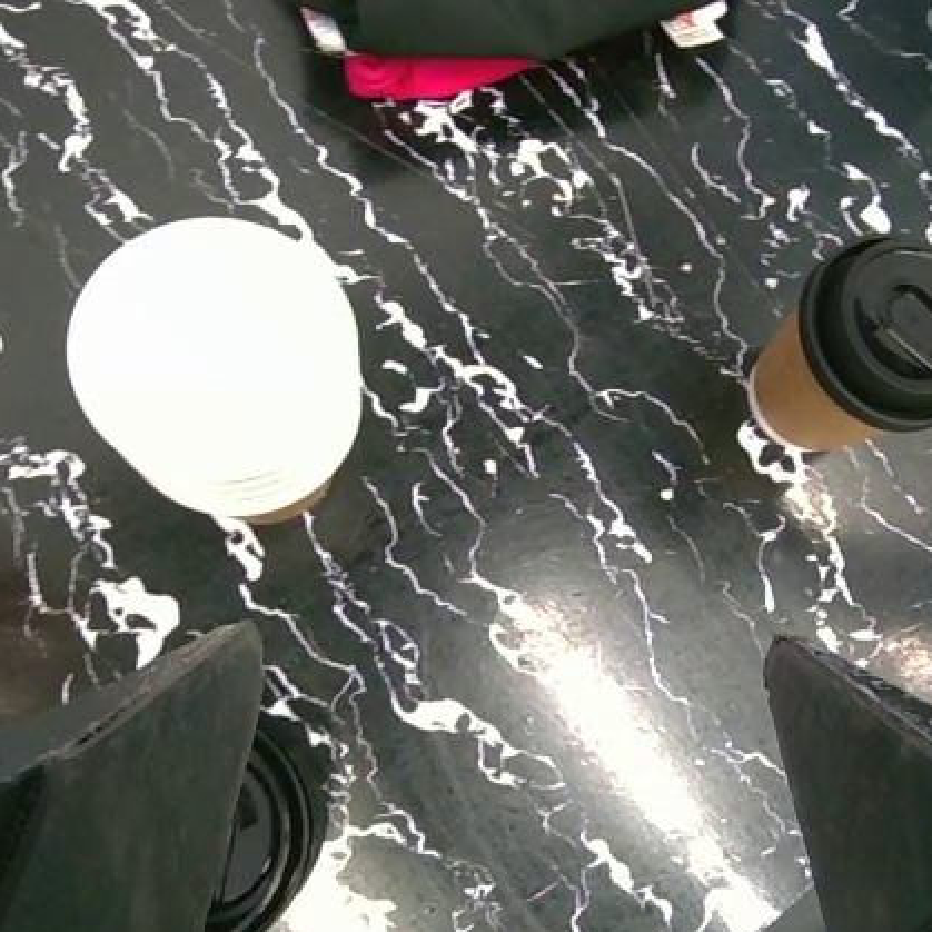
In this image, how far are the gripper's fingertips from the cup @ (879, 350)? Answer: 10.8 in
